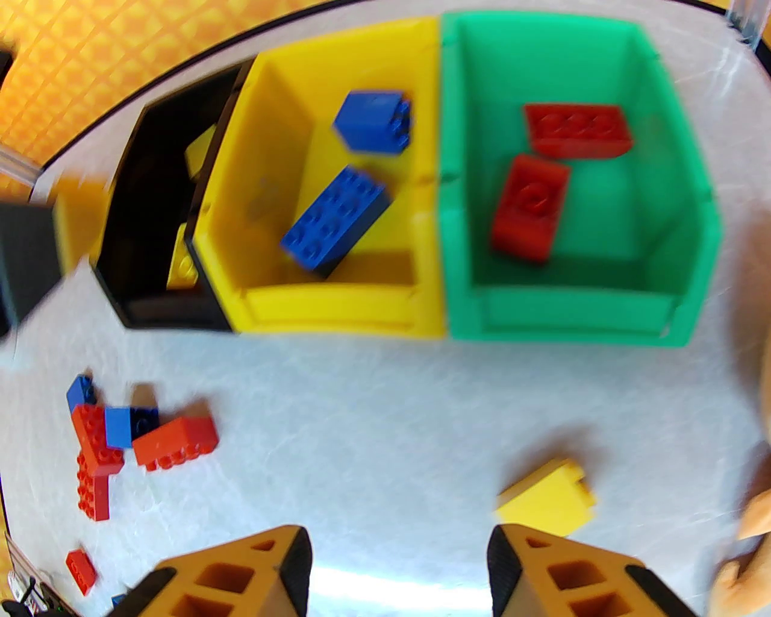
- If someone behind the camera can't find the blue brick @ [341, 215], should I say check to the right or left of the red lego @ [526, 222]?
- left
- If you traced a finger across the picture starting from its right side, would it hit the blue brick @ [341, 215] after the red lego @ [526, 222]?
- yes
